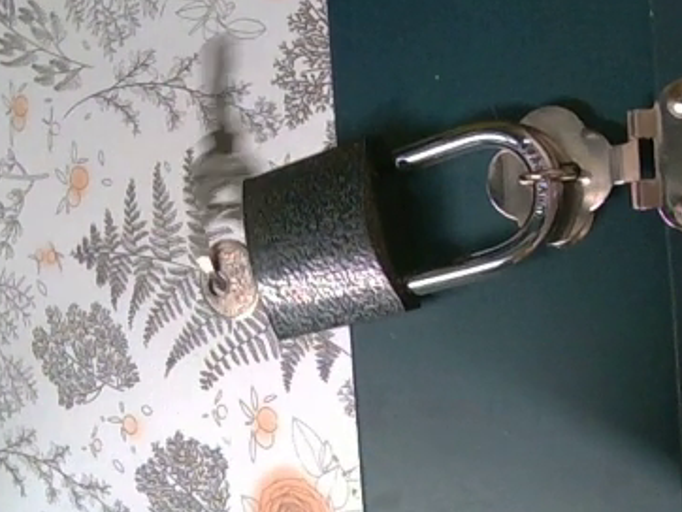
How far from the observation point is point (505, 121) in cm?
12.3

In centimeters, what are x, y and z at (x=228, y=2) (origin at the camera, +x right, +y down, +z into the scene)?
(-4.7, -10.6, 32.2)

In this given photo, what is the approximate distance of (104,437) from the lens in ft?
1.180

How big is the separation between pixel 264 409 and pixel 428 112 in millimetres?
204

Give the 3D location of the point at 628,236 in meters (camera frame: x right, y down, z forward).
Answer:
(0.046, -0.003, 0.116)

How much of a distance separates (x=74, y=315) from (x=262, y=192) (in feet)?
0.861

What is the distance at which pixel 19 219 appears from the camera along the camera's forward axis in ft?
1.292

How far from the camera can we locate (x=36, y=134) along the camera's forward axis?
38.7 centimetres

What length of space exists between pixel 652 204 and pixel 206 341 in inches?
9.67

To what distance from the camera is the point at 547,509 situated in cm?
12.5

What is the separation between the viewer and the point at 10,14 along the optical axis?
1.306ft

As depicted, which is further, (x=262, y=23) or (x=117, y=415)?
(x=117, y=415)

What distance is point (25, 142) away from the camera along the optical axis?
15.39 inches

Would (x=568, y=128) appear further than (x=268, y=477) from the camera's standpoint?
No

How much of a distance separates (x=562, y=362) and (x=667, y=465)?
24 millimetres

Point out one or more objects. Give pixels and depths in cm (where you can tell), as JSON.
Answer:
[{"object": "dark blue box", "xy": [541, 422], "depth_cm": 12.5}, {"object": "key", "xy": [227, 234]}, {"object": "padlock", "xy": [324, 262], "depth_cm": 13.1}, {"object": "hasp", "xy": [673, 149], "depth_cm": 10.8}]

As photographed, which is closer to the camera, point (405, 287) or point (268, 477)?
point (405, 287)

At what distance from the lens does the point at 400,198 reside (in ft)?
0.441
